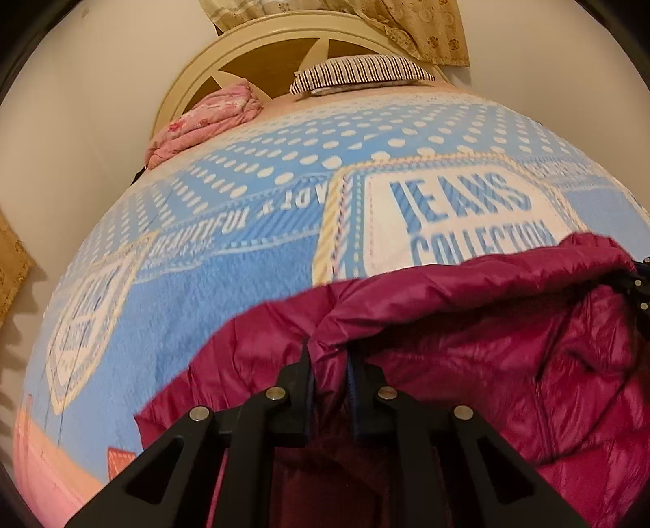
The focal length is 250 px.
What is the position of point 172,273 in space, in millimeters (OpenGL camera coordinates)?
(-179, 6, -251)

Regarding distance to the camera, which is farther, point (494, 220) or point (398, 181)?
point (398, 181)

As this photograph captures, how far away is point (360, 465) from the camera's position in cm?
8.5

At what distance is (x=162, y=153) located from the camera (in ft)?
2.621

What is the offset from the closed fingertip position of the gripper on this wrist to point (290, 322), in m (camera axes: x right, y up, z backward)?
(-0.020, 0.010, -0.009)

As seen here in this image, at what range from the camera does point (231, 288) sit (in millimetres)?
213

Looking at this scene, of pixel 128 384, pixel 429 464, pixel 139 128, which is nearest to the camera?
pixel 429 464

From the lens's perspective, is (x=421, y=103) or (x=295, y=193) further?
(x=421, y=103)

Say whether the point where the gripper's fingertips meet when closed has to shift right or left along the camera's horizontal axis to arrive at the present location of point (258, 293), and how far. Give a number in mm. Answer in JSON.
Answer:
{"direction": "left", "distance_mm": 57}

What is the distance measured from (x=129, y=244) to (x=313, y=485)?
1.591 feet

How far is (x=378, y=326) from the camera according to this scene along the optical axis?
97 millimetres

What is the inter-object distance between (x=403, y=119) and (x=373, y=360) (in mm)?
519

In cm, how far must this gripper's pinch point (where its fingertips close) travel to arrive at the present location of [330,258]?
9.5

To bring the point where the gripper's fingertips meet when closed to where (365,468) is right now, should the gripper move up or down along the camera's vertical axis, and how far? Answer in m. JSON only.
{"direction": "down", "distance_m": 0.047}

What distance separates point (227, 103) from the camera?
0.807 metres

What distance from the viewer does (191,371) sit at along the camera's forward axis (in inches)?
5.33

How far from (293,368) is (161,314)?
19.8cm

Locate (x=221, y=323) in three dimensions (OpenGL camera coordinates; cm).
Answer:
(-8.6, -3.6, -19.0)

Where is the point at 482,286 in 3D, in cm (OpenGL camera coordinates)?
(6.4, -0.3, -8.9)

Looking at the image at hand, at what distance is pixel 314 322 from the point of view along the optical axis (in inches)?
5.39

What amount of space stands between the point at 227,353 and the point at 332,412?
0.073m

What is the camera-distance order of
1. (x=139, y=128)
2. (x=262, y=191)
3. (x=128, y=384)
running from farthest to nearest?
(x=139, y=128) → (x=262, y=191) → (x=128, y=384)

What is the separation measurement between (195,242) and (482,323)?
309 millimetres

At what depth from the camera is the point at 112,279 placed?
0.295 metres

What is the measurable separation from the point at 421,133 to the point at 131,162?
1.867 m

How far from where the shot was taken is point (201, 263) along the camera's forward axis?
0.249 meters
